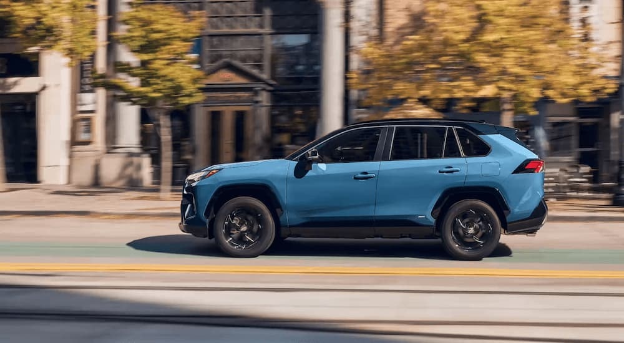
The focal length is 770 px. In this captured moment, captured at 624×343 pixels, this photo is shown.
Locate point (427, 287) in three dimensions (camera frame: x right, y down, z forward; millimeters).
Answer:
(1080, 1092, 7199)

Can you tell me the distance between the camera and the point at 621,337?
5.38 metres

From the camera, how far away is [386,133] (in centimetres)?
913

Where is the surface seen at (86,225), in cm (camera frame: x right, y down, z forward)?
(-392, 94, 1334)

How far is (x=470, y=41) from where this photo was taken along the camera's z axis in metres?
15.1

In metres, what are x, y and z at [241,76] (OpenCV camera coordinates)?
(-2.07, -2.81, 22.64)

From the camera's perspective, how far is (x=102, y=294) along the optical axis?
22.7 feet

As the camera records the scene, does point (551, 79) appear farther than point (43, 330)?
Yes

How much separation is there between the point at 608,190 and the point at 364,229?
501 inches

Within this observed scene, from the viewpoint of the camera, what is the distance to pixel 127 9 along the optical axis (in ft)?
72.9

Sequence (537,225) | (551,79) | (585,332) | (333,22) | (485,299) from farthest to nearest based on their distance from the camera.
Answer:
(333,22) → (551,79) → (537,225) → (485,299) → (585,332)

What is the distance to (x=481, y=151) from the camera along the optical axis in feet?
29.4

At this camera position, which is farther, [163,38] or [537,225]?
[163,38]

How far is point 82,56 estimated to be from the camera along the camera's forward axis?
19.0 meters

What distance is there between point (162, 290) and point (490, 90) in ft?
32.2

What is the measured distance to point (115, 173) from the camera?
22047mm

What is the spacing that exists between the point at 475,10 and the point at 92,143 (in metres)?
12.9

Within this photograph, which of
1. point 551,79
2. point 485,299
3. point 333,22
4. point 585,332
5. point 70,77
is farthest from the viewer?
point 70,77

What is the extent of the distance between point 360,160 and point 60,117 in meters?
17.1

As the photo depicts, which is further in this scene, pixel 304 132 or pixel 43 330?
pixel 304 132

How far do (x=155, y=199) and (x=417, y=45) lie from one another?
6.93 m

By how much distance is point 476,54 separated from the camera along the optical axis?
14.9 m

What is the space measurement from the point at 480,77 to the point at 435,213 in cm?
720
